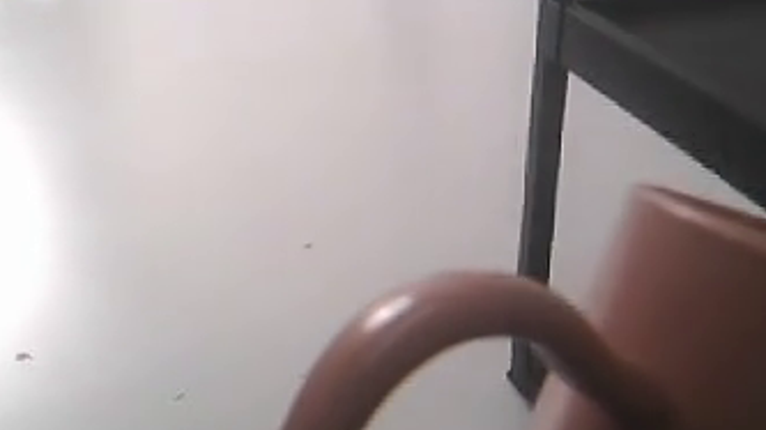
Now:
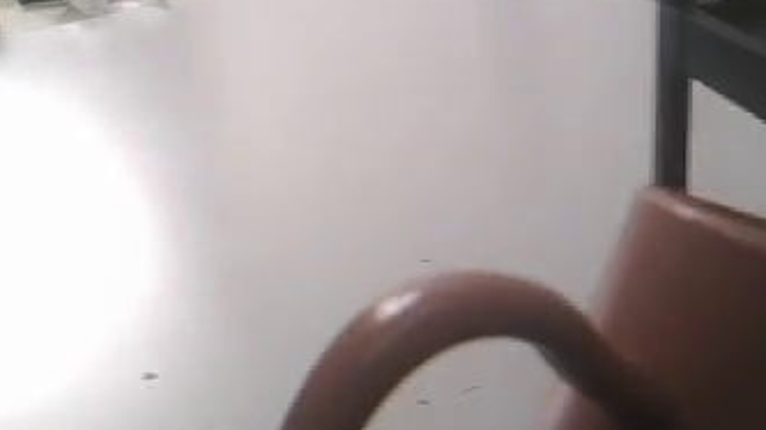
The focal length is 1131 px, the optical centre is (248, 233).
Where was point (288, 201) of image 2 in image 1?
[176, 182]
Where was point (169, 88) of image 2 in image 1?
[60, 65]
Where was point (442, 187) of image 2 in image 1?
[330, 173]
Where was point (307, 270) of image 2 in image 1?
[191, 252]
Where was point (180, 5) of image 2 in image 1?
out of view
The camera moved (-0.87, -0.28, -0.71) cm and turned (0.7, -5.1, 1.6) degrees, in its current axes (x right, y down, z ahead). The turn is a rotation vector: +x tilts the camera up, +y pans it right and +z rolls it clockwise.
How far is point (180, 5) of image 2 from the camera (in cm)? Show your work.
In image 1: out of view, so can't triangulate
Depth by eye ≈ 127.5 cm
